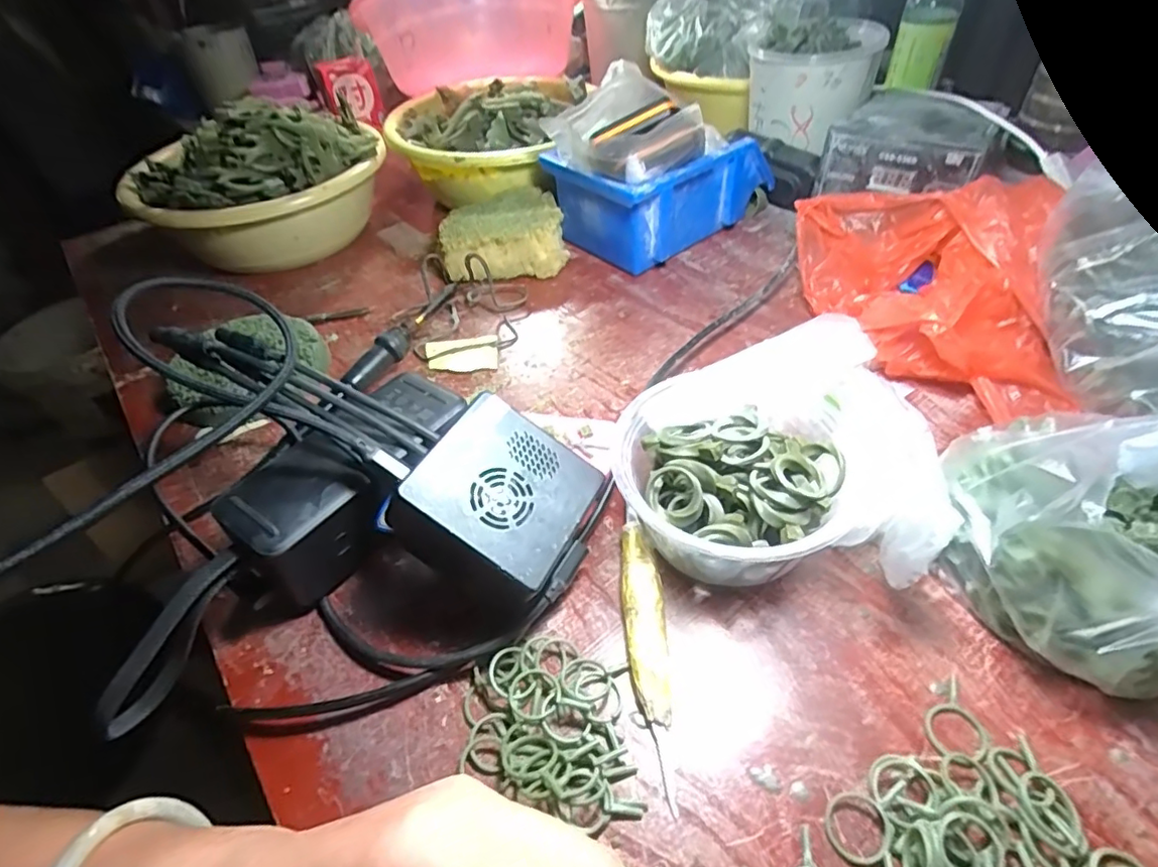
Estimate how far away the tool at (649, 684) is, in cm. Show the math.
Opposite edges: (638, 522), (672, 817)
True span across the line of sight ≈ 13.7 cm
Span in the image = √((672 - 638)² + (817 - 522)²) = 297 px
Focal length ≈ 580 px
Distance from the camera = focal length · true span / span in the image = 580 · 13.7 / 297 = 26.8 cm
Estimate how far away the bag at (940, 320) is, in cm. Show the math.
Opposite edges: (796, 203), (1077, 404)
True span across the line of sight ≈ 23.3 cm
Span in the image = √((1077 - 796)² + (404 - 203)²) = 345 px
Distance from the camera = focal length · true span / span in the image = 580 · 23.3 / 345 = 39.2 cm
